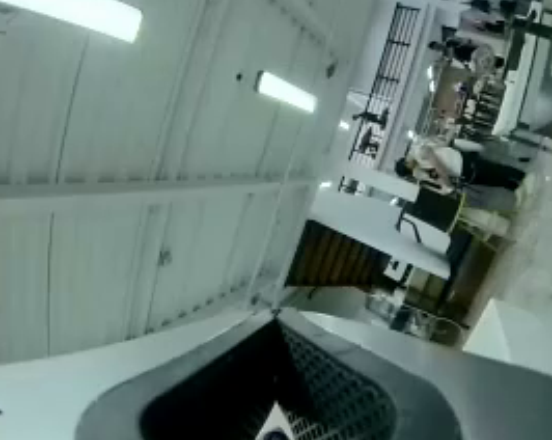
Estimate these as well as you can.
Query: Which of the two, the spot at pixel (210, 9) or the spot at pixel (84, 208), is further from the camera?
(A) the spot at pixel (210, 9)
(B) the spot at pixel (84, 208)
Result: A
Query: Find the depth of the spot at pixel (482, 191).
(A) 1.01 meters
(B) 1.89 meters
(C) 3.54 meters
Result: C
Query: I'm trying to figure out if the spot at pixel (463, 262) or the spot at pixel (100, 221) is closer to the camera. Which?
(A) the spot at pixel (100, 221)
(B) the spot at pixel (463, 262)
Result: A
